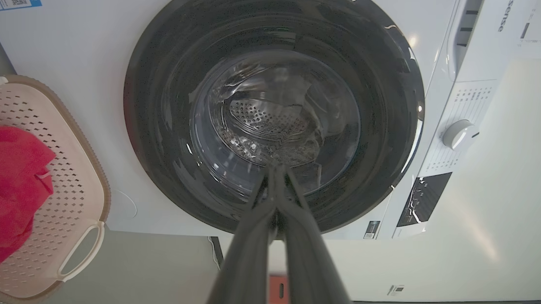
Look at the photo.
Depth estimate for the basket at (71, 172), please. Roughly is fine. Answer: Estimated at 18 in.
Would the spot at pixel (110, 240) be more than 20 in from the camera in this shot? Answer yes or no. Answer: yes
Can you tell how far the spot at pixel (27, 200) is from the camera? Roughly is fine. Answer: Roughly 15 in.
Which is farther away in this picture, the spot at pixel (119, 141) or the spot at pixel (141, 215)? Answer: Looks like the spot at pixel (141, 215).
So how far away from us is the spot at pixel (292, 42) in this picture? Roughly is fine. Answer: The spot at pixel (292, 42) sits about 13 in away.
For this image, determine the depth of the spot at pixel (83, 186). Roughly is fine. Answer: 19 in.
